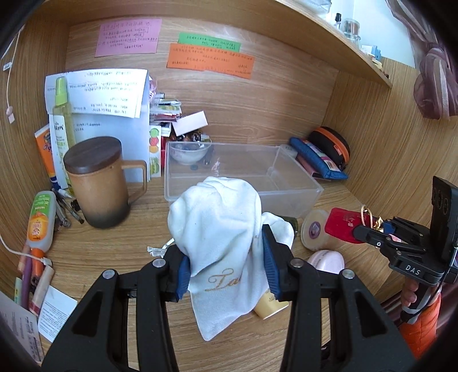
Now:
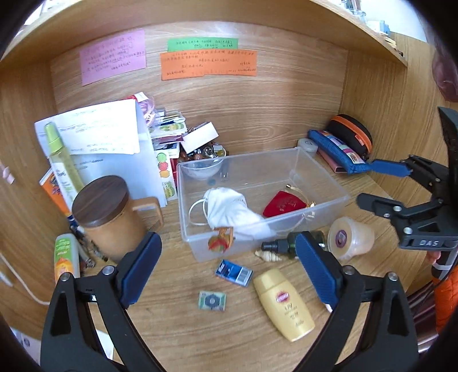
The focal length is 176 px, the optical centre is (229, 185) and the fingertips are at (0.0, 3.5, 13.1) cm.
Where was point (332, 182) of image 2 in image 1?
[308, 177]
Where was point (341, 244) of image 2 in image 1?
[313, 236]
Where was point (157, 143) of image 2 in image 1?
[152, 118]
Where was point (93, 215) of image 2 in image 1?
[84, 161]
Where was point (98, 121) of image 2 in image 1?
[109, 83]
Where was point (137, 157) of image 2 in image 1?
[133, 127]
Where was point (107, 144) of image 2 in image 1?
[111, 105]
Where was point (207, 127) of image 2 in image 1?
[199, 115]
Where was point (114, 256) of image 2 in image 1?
[91, 215]
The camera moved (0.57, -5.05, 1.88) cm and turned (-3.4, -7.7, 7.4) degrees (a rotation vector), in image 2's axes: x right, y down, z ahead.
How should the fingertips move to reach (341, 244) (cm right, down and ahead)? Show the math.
Match in image 1: (313, 236)
Lens distortion: too large to triangulate
Depth ≈ 22.0 cm
Right of the camera ≈ 17.3 cm
Down from the camera ≈ 9.2 cm
From the fingertips = (right, down, depth) - fingertips = (17.3, 9.2, 22.0) - (0.0, 3.5, 13.1) = (17.3, 5.7, 8.9) cm
Between the fingers? no
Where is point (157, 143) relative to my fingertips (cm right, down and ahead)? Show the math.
Match in image 1: (152, 118)
Lens distortion: too large to triangulate
Depth ≈ 26.5 cm
Right of the camera ≈ -11.8 cm
Down from the camera ≈ -6.8 cm
From the fingertips = (right, down, depth) - fingertips = (-11.8, -6.8, 26.5) - (0.0, 3.5, 13.1) = (-11.8, -10.3, 13.4) cm
Between the fingers? no
